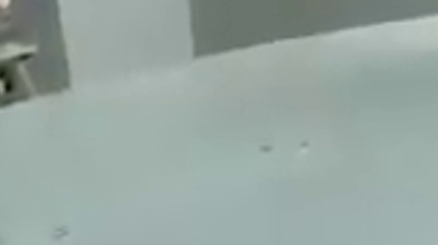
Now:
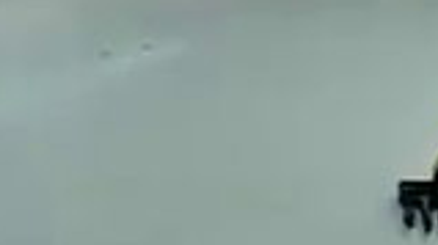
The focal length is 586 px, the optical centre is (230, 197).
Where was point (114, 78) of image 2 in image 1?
[279, 173]
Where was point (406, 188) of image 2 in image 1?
out of view
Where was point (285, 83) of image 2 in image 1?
out of view
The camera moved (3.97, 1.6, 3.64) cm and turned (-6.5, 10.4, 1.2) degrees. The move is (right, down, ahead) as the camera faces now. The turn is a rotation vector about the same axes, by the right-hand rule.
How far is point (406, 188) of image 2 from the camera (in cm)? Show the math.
In image 1: out of view, so can't triangulate
Depth by eye: about 24.4 cm
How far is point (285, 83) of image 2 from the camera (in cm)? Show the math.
In image 1: out of view, so can't triangulate
Depth by eye: about 38.7 cm
